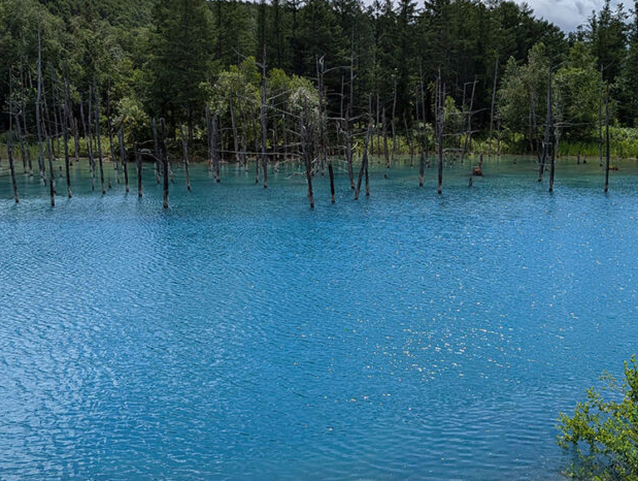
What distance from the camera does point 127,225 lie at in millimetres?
30522

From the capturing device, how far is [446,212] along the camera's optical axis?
32722mm

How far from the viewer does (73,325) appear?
53.6ft

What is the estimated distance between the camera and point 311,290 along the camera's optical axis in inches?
752

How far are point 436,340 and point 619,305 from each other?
19.8ft

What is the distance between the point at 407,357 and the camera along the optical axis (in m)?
13.5

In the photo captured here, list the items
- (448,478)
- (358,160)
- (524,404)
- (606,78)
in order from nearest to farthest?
(448,478)
(524,404)
(358,160)
(606,78)

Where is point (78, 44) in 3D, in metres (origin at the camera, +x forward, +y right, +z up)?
(69.17, -27.83, 22.77)

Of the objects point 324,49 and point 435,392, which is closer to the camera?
point 435,392

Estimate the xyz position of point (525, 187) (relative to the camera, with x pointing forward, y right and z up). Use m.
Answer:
(41.57, 14.72, 3.81)

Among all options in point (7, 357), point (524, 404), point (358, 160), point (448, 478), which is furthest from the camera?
point (358, 160)

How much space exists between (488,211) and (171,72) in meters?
33.5

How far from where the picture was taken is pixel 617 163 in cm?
5523

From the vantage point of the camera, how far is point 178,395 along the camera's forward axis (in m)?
12.1

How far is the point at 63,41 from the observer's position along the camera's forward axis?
67721mm

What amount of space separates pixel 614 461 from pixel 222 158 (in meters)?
54.3

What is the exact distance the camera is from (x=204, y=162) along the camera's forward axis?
199 ft

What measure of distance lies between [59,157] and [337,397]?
59.6 metres

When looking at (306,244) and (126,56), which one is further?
(126,56)

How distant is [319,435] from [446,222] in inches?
825

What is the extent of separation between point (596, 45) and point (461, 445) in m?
72.6

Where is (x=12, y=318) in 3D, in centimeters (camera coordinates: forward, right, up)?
(1699, -849, -214)

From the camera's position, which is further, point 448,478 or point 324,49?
point 324,49
